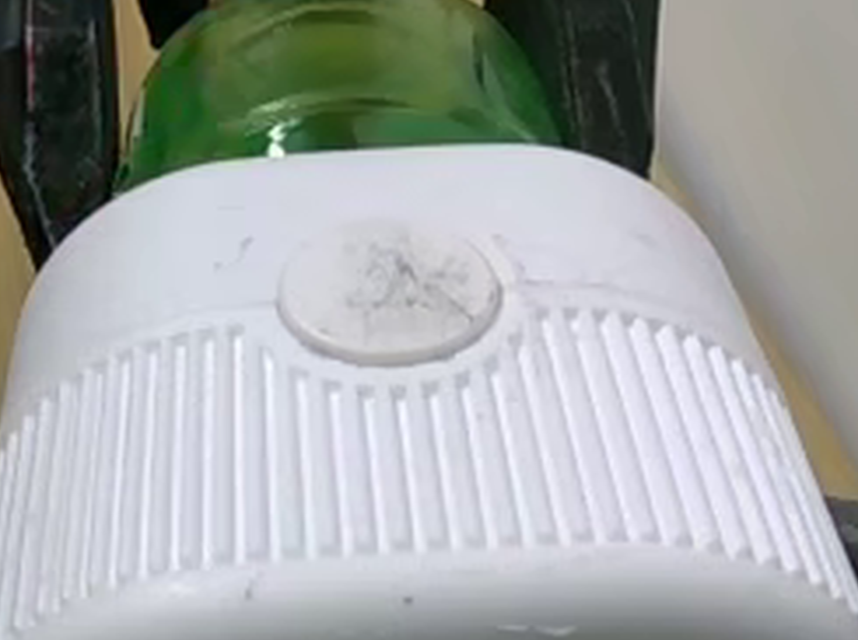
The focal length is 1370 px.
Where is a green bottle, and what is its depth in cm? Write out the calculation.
Position in the image: (330, 54)
Endpoints: (150, 81), (516, 48)
Apparent size = √((516 - 150)² + (81 - 48)²) = 367 px
Physical size ≈ 3.5 cm
Depth = focal length × physical size / apparent size = 1370 × 3.5 / 367 = 13.1 cm
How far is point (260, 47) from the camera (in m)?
0.12
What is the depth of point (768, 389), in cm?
8.2
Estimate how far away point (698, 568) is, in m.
0.07
